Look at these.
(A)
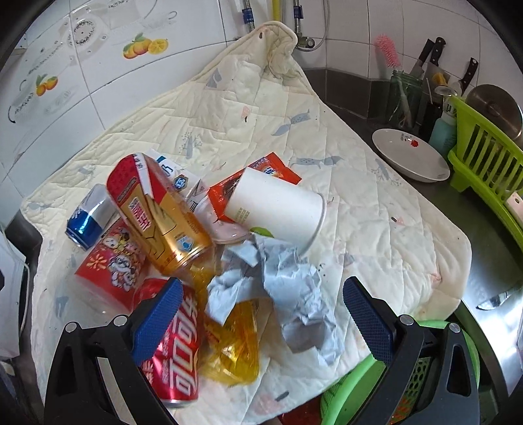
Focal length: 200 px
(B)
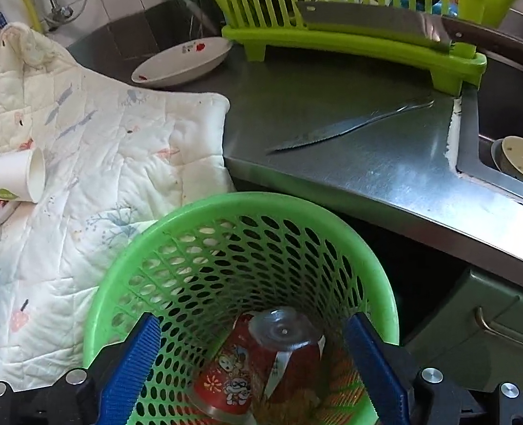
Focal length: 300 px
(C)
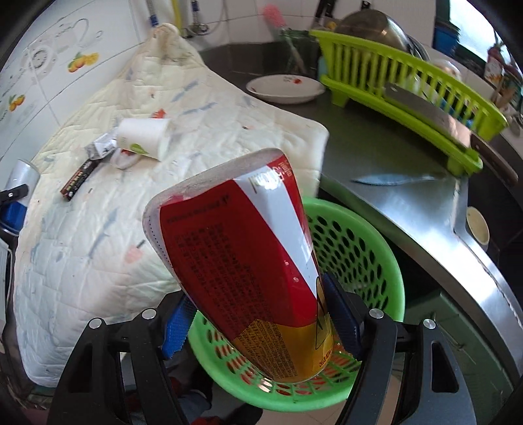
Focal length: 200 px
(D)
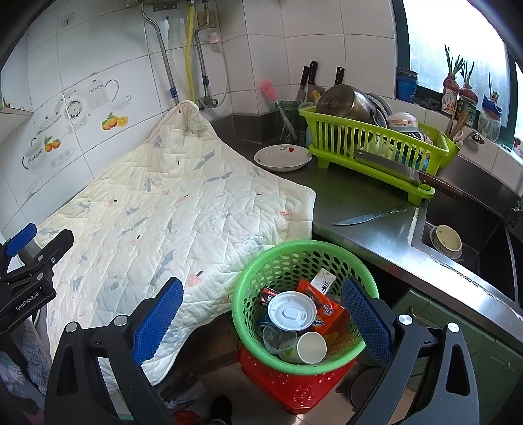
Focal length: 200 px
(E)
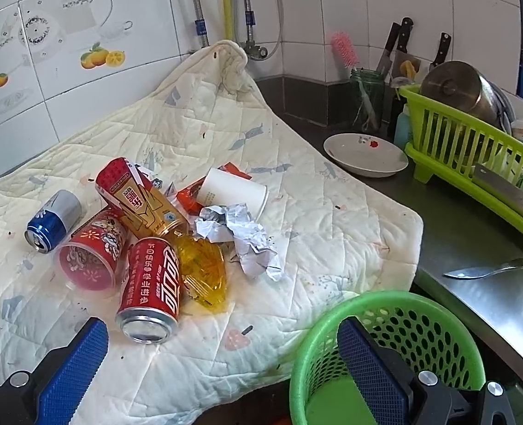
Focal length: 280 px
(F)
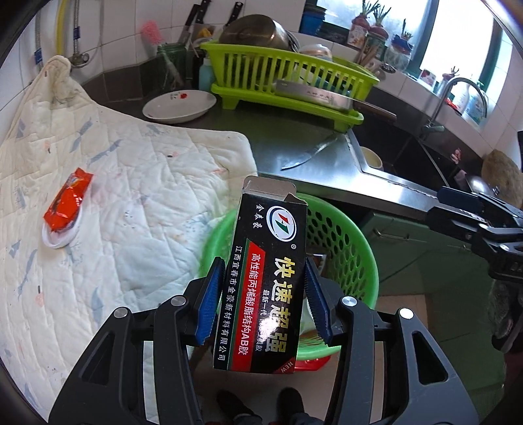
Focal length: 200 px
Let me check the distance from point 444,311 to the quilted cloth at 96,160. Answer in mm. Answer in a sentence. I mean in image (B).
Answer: The distance from point 444,311 to the quilted cloth at 96,160 is 447 mm.
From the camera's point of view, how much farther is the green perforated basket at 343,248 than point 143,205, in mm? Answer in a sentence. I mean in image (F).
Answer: Taking point 143,205 as the reference, the green perforated basket at 343,248 is farther away by 109 mm.
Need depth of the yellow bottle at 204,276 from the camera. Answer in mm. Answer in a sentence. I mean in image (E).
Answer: The yellow bottle at 204,276 lies at roughly 310 mm from the camera.
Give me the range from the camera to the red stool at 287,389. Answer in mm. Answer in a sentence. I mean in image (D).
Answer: Looking through the camera, the red stool at 287,389 is about 383 mm away.
